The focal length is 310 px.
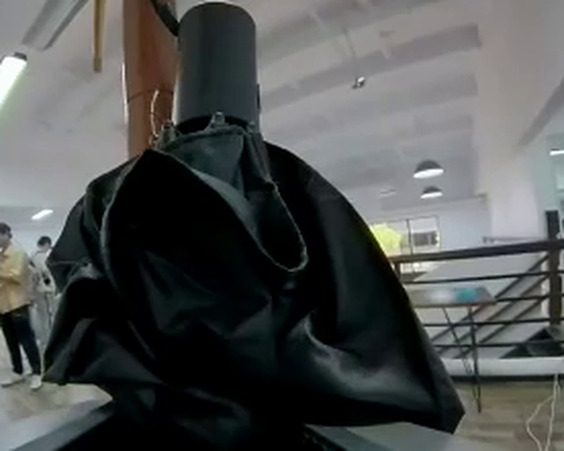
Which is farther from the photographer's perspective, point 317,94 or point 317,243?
point 317,94

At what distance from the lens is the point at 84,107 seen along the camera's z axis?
3.225 metres

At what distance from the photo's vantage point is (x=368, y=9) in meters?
2.850

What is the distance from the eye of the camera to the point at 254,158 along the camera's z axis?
99 mm

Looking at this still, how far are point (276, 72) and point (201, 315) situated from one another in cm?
413.6

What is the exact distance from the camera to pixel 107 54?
253.6 cm

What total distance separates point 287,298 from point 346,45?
3944mm

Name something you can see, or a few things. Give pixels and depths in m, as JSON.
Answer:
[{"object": "folded black canopy", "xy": [219, 274], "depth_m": 0.086}]

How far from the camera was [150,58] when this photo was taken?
5.30 inches

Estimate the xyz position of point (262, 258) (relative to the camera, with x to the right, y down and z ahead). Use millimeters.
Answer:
(-5, 9, 87)

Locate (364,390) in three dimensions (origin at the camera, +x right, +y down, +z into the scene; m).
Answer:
(0.025, 0.047, 0.083)

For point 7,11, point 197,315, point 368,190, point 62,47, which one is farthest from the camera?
point 368,190

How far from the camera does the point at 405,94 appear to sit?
4292mm

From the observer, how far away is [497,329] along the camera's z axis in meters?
2.850

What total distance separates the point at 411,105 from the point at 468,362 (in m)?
3.574

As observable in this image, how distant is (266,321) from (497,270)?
9.543 feet

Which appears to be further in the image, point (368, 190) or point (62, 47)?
point (368, 190)

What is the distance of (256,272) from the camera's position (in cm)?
8.8
